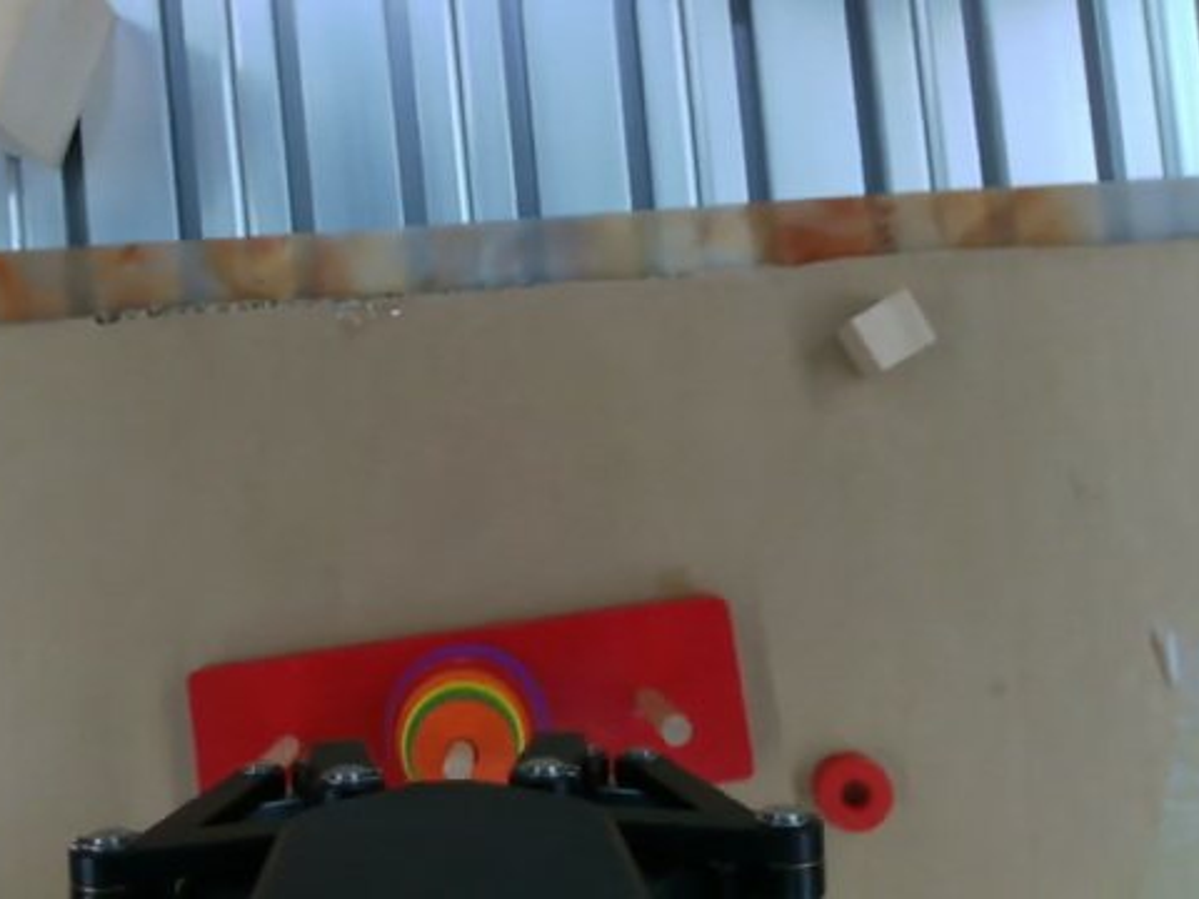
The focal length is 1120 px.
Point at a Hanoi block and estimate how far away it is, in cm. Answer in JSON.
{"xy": [463, 727], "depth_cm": 32.4}
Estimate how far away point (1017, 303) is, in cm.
38.4
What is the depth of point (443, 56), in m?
0.403
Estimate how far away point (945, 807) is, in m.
0.376
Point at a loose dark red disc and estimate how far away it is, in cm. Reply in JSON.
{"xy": [853, 787], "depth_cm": 37.5}
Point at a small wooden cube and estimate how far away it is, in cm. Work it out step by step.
Position in the image: (885, 330)
Edge pixels: (870, 308), (901, 362)
Size in the image = √((901 - 870)² + (362 - 308)²) = 62 px
Physical size ≈ 2.0 cm
Distance from the camera = focal length × physical size / size in the image = 1120 × 2.0 / 62 = 36.1 cm
